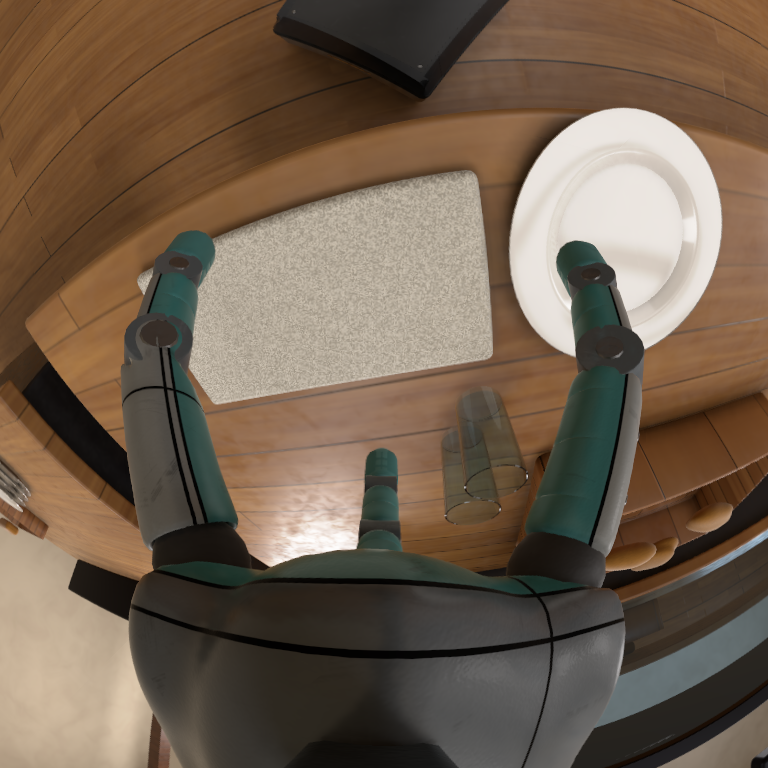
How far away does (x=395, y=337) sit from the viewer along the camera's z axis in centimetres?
33.5

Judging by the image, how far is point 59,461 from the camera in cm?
51.8

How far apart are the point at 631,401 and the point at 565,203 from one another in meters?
0.271

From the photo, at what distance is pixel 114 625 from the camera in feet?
7.477

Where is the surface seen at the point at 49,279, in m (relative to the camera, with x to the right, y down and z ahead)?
(-1.798, -0.562, 1.100)

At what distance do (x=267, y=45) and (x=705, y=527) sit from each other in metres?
1.680

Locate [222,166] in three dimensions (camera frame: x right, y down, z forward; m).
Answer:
(-0.557, -0.751, 0.898)

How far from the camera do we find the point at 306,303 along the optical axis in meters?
0.310

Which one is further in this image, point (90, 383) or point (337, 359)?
point (90, 383)

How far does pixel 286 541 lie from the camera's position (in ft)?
2.518

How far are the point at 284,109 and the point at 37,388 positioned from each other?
106.8 cm

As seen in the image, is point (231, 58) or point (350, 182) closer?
point (350, 182)

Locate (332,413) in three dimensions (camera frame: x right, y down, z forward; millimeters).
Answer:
(-68, 39, 438)

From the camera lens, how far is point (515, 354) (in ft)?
1.204

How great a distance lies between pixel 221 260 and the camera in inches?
10.90

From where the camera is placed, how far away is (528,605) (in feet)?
0.109

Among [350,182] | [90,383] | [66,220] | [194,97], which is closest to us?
[350,182]

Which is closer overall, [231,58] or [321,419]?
[321,419]

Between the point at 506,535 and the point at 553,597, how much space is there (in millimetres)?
815

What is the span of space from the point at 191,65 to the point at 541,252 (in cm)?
127.7

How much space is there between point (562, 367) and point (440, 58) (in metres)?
0.778

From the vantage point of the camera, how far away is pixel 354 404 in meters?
0.426

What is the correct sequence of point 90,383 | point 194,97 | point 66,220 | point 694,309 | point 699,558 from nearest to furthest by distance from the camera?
point 694,309
point 90,383
point 699,558
point 194,97
point 66,220
